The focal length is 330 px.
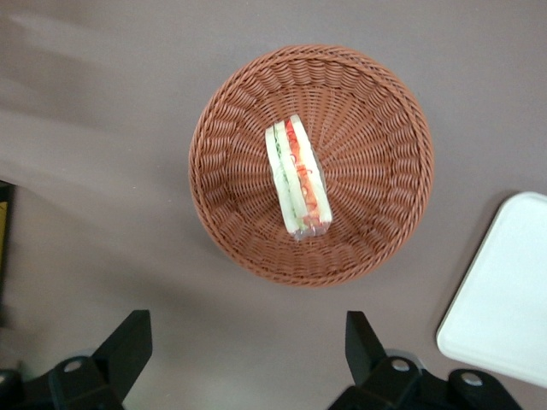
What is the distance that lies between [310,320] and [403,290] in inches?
5.75

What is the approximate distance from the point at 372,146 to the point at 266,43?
0.613 feet

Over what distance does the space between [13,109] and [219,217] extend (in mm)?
324

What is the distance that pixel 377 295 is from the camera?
1.615 ft

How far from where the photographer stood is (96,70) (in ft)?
1.430

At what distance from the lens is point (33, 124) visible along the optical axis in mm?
458

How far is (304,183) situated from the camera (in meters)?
0.349

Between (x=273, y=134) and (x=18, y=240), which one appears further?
(x=18, y=240)

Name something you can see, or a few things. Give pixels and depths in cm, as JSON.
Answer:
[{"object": "tray", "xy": [503, 299], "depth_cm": 47.9}, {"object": "basket", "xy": [375, 128], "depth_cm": 42.2}, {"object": "sandwich", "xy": [297, 179], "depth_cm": 35.2}]

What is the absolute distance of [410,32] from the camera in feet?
1.329

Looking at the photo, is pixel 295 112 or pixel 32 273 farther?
pixel 32 273

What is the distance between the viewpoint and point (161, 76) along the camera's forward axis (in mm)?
433

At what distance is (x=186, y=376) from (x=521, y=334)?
524mm

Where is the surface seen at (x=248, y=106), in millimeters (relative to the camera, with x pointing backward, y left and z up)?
(-421, 35, 131)

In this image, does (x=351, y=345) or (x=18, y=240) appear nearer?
(x=351, y=345)

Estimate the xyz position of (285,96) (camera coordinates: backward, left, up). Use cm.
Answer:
(-42.0, -1.3, 14.3)

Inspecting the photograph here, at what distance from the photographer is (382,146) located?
426 mm

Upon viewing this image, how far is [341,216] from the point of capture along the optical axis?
450 mm
